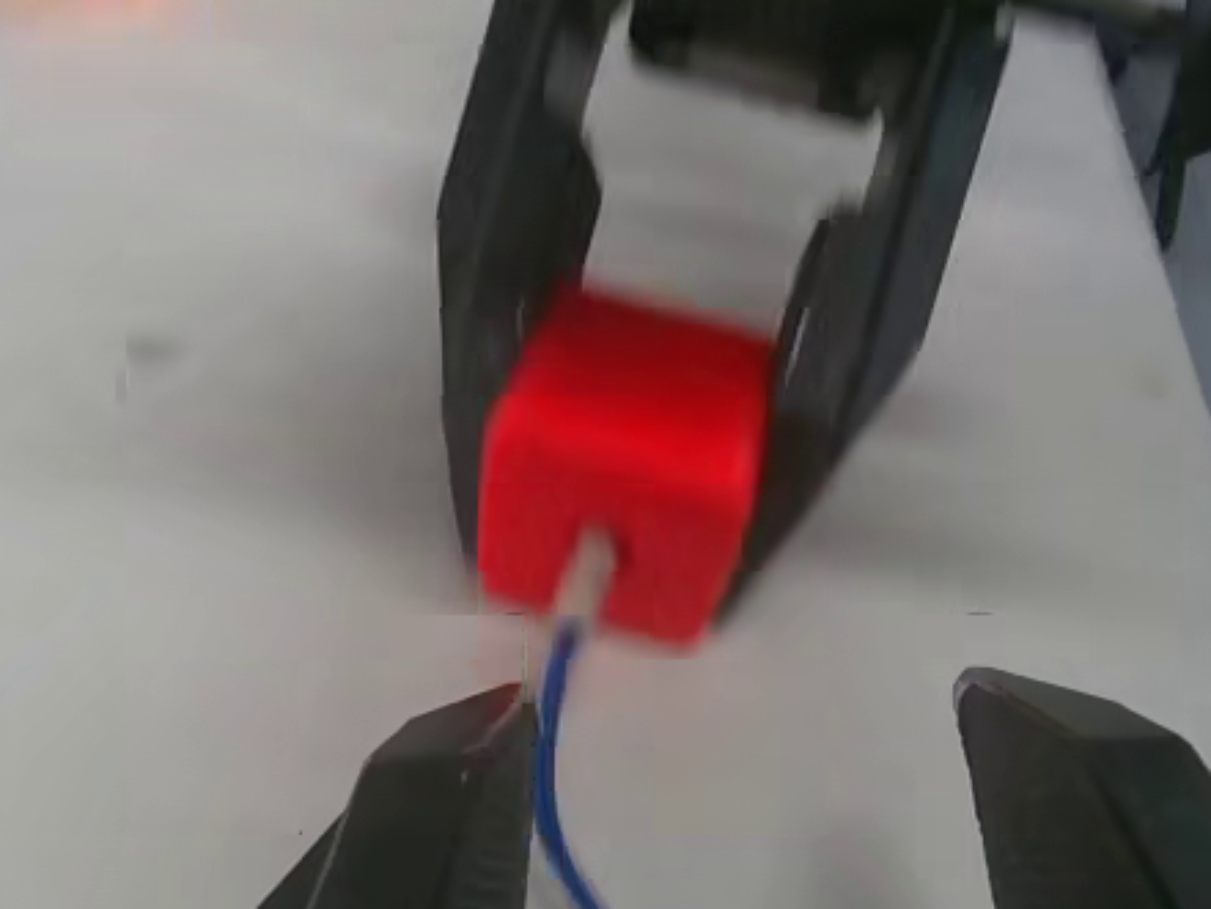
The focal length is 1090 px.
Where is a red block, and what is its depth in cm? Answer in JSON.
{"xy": [627, 424], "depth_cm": 12.0}
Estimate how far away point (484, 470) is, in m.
0.12
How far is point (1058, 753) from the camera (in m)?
0.08
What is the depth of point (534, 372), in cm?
12.4
